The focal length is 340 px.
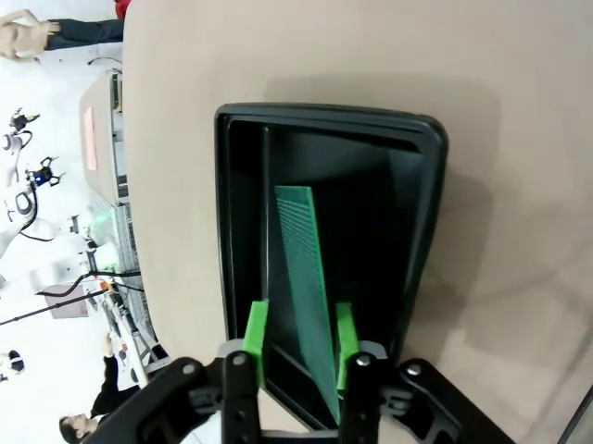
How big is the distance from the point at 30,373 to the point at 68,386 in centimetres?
40.3

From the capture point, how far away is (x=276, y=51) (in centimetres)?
17.7

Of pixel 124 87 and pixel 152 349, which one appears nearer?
pixel 124 87

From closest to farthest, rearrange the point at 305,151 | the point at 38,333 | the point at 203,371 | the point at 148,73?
the point at 203,371 → the point at 305,151 → the point at 148,73 → the point at 38,333

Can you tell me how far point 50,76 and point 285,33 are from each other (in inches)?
117.58

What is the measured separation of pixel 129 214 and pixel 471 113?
1490 mm

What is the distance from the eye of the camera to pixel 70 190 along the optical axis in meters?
2.372

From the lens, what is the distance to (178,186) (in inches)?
12.72

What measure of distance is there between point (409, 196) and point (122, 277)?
1.501 metres

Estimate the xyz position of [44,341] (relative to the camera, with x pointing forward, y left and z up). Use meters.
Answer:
(2.156, 2.170, -0.964)

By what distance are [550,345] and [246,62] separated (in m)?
0.233

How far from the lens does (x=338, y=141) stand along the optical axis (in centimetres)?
15.8

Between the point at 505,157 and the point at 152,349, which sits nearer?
the point at 505,157

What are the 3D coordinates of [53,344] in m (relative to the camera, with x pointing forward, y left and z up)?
(2.211, 2.117, -0.997)

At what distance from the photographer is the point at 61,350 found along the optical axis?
226.6cm

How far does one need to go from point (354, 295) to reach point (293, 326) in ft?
0.229

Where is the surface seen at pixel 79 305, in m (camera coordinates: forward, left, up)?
(2.273, 1.788, -0.622)

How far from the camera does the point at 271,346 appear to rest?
24.6 centimetres

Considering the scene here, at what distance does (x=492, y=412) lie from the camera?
12.3 cm

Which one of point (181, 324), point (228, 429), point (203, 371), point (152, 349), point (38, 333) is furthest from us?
point (38, 333)

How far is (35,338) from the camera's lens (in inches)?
82.56

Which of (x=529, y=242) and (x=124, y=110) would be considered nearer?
(x=529, y=242)

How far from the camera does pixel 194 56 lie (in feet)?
0.819
